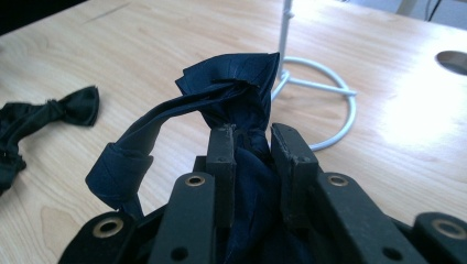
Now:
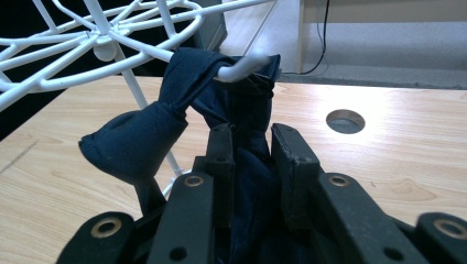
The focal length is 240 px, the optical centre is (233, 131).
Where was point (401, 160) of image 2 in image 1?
out of view
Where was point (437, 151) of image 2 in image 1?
out of view
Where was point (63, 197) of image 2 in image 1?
[145, 48]
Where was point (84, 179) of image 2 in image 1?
[166, 41]
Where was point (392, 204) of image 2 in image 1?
out of view
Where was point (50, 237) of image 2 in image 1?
[130, 73]
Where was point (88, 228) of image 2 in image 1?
on the gripper
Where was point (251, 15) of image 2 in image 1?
out of view
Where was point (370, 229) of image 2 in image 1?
on the gripper
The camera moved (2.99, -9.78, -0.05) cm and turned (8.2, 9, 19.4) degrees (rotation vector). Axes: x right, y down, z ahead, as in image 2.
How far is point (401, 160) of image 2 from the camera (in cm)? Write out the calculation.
In image 1: out of view, so can't triangulate
Depth by eye ≈ 27.1 cm
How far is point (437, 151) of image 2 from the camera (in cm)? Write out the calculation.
In image 1: out of view, so can't triangulate
Depth by eye ≈ 27.3 cm
